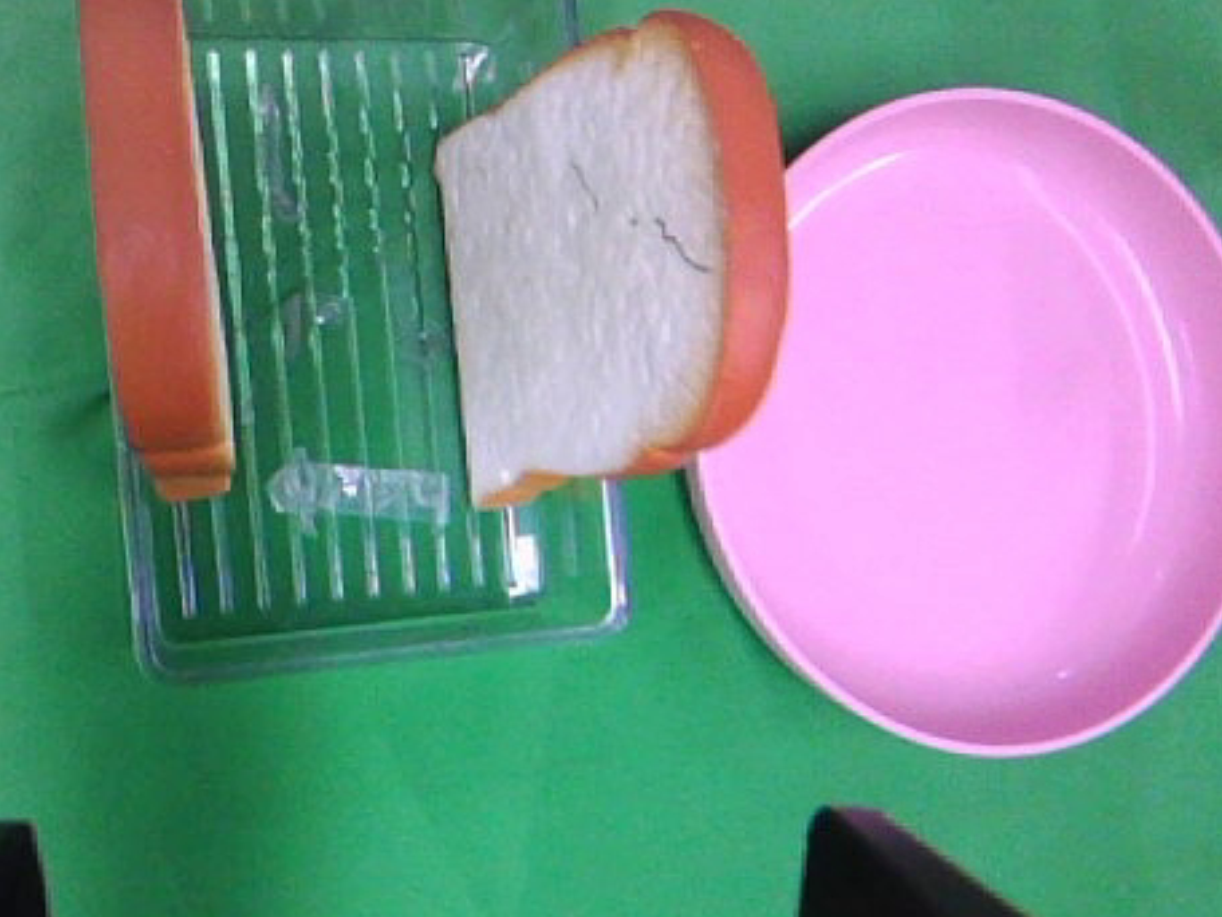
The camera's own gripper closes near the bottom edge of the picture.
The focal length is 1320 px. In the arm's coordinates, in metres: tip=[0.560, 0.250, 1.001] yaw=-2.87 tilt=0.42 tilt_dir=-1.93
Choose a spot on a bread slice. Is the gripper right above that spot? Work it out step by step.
Bread slice: pixel (612, 202)
Going straight down, the gripper lands at: (161, 647)
Gap right in the picture: about 0.095 m
Gap up in the picture: about 0.111 m
Picture right, in the arm's axes = (cos(yaw), sin(yaw)) = (cos(-2.87), sin(-2.87)) = (-0.963, -0.268)
Picture up, in the arm's axes = (-sin(yaw), cos(yaw)) = (0.268, -0.963)
Move = gap right * picture right + gap up * picture up = 0.095 * (-0.963, -0.268) + 0.111 * (0.268, -0.963) = (-0.062, -0.132) m
New position = tip + move = (0.560, 0.250) + (-0.062, -0.132) = (0.498, 0.118) m
Length of the move = sqrt((-0.062)^2 + (-0.132)^2) = 0.146 m
Lined up (within 0.02 m)? 0.146 >= 0.02, so no
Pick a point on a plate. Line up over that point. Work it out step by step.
Plate: pixel (979, 513)
Going straight down, the gripper lands at: (161, 647)
Gap right in the picture: about 0.271 m
Gap up in the picture: about 0.043 m
Picture right, in the arm's axes = (cos(yaw), sin(yaw)) = (cos(-2.87), sin(-2.87)) = (-0.963, -0.268)
Picture up, in the arm's axes = (-sin(yaw), cos(yaw)) = (0.268, -0.963)
Move = gap right * picture right + gap up * picture up = 0.271 * (-0.963, -0.268) + 0.043 * (0.268, -0.963) = (-0.249, -0.114) m
New position = tip + move = (0.560, 0.250) + (-0.249, -0.114) = (0.311, 0.136) m
Length of the move = sqrt((-0.249)^2 + (-0.114)^2) = 0.274 m
Lined up already (within 0.02 m)? 0.274 >= 0.02, so no
